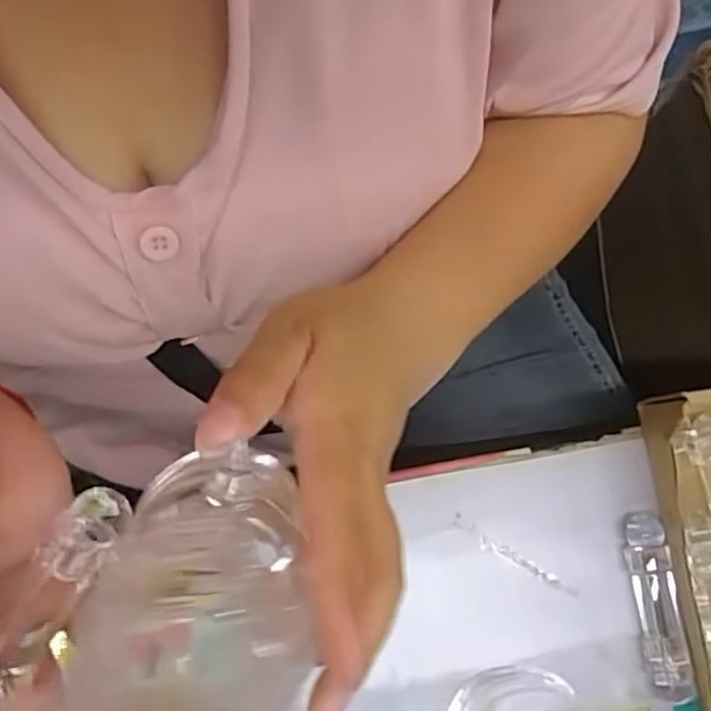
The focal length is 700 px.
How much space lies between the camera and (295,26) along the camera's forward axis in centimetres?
23.4

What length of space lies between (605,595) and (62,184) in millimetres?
342

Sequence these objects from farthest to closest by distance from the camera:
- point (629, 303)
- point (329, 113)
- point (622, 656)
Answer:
1. point (629, 303)
2. point (622, 656)
3. point (329, 113)

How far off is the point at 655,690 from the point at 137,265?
0.341 metres

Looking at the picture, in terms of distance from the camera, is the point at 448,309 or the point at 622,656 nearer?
the point at 448,309

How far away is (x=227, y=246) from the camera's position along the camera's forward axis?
283mm

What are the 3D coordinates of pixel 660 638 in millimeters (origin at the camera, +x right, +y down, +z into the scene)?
(163, 151, 370)

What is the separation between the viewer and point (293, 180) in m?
0.269

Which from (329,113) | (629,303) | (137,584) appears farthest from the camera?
(629,303)

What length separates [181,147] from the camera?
10.63 inches

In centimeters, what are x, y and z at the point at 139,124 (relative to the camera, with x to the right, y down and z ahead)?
(-7.9, -8.4, 25.8)

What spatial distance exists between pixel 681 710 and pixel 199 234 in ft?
1.171

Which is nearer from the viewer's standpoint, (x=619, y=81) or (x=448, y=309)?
(x=448, y=309)

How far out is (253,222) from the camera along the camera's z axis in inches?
10.93

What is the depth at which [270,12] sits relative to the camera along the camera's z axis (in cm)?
22.9

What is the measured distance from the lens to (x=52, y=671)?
0.647 feet

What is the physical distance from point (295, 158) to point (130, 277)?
0.267ft

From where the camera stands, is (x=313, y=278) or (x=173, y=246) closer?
(x=173, y=246)

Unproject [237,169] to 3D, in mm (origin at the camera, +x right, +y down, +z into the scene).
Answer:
(-44, -68, 260)

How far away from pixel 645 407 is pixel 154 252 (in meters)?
0.284

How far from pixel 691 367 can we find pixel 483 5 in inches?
17.12

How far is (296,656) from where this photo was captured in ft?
0.651

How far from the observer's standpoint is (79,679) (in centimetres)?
19.9
